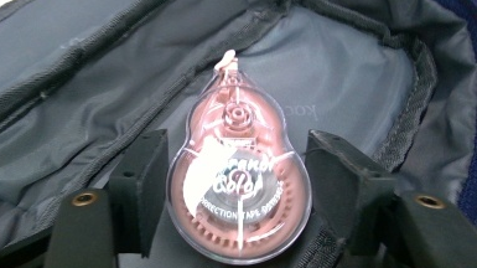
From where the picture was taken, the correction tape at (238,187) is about 7.8 cm away.
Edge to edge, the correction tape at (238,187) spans 4.3 cm.
